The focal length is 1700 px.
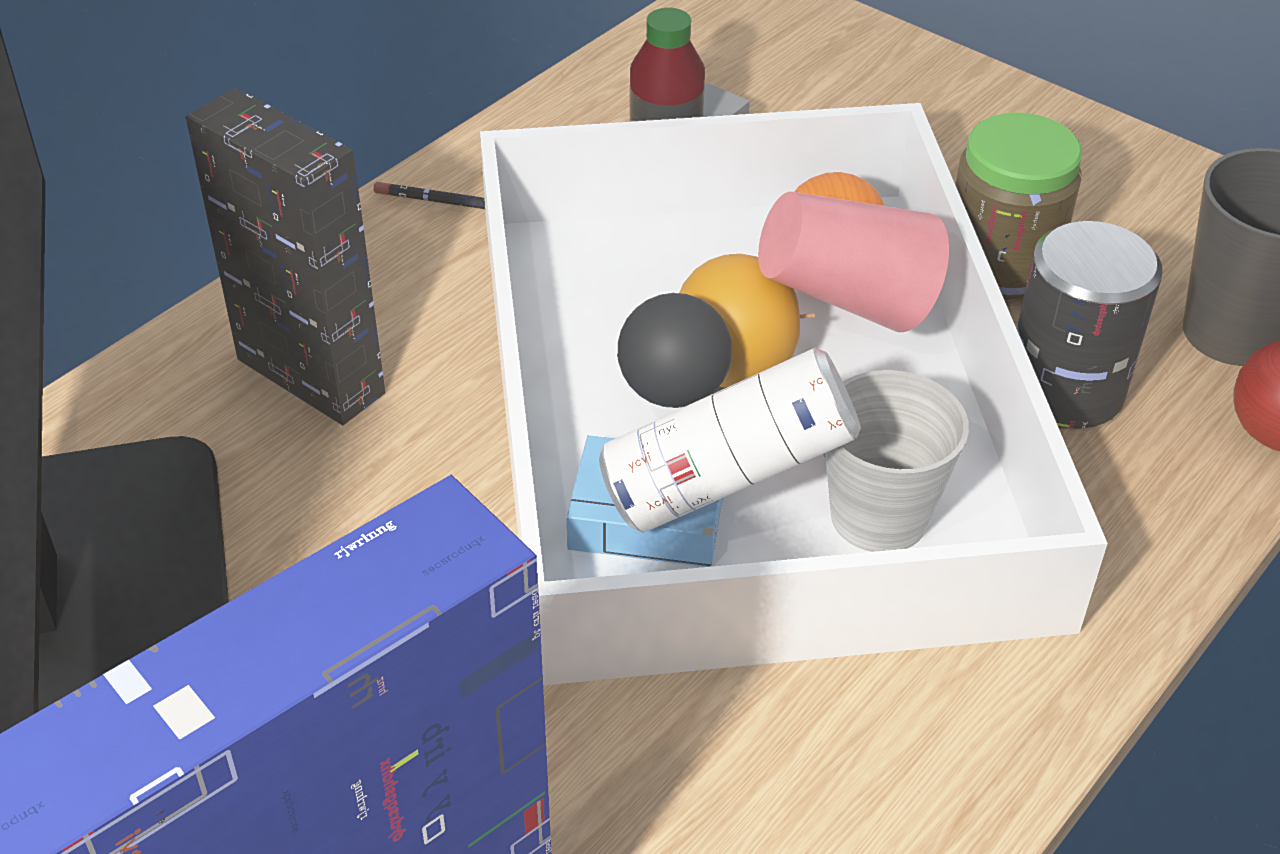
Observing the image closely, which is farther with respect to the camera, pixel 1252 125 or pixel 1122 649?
pixel 1252 125

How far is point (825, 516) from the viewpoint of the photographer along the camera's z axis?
98.5 centimetres

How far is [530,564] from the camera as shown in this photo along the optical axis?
1.909 feet

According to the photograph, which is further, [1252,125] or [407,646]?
[1252,125]

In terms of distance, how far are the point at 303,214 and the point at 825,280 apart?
0.301 metres

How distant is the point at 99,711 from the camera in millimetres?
532

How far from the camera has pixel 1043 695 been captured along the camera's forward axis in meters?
0.900

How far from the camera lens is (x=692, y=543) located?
94.3cm

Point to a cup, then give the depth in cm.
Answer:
[857,256], 98.6 cm

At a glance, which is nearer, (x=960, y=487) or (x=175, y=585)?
(x=175, y=585)

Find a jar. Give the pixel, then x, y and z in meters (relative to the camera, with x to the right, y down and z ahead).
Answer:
(1018,189), at (0.237, -0.148, 1.059)

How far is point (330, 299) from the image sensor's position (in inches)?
38.17

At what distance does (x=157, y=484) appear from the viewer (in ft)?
3.239

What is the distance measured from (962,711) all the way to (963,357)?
26.8 centimetres

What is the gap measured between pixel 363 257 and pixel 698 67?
0.991 feet

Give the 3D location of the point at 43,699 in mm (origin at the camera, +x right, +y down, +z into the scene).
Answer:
(-309, 141, 879)

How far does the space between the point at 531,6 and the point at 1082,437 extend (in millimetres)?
2221

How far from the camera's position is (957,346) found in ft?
3.562

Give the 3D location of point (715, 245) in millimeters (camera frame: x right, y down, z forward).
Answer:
(52, -124, 1159)
